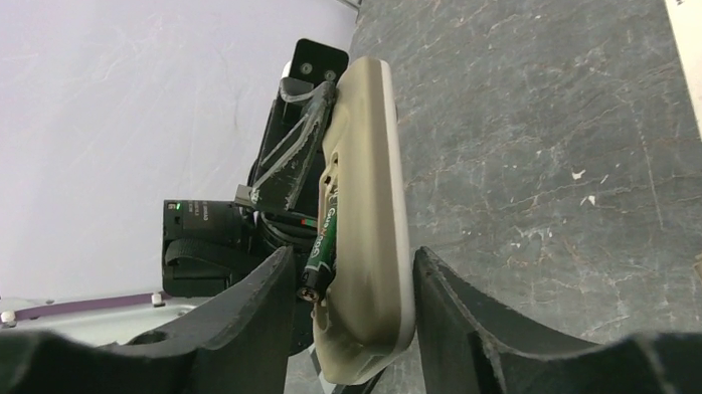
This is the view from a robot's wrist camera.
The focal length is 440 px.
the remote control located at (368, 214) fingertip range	2 centimeters
